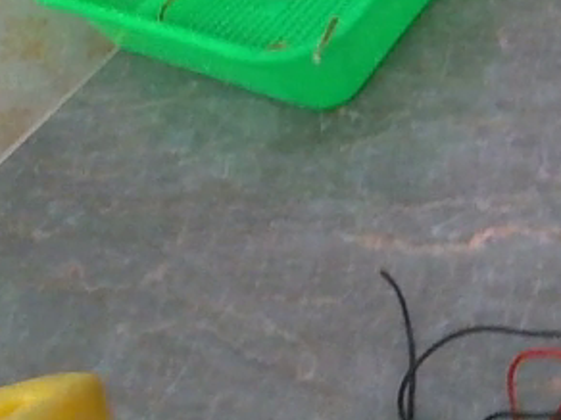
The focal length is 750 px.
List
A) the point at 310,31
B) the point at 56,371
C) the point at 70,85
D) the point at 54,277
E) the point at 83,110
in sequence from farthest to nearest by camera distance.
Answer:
1. the point at 70,85
2. the point at 83,110
3. the point at 310,31
4. the point at 54,277
5. the point at 56,371

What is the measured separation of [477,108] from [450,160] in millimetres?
52

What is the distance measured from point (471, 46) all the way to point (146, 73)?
315 millimetres

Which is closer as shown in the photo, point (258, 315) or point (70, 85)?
point (258, 315)

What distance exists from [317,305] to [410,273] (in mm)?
65

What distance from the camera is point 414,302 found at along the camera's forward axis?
48.5 cm

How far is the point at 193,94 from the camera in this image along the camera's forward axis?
69.3 centimetres

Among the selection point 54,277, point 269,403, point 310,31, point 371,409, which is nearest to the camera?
point 371,409

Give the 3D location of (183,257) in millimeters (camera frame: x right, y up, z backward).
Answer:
(-69, -34, -583)

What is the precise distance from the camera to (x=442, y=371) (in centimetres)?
45.1

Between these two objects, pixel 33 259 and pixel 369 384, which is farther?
pixel 33 259

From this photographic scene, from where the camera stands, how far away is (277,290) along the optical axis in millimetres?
532

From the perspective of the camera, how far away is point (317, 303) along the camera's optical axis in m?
0.513

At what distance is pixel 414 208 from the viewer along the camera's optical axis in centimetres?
52.7

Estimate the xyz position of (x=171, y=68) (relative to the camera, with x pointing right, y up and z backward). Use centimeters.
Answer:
(-10.0, 13.5, -72.9)

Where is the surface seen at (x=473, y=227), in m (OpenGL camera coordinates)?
(0.130, -0.012, -0.498)

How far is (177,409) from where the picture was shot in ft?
1.670

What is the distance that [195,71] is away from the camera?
2.334 ft

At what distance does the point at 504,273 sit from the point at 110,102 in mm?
421

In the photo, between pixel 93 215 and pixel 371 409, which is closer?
pixel 371 409

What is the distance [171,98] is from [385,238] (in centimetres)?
27.4

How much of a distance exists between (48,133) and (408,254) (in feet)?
1.275

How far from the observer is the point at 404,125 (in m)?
0.575
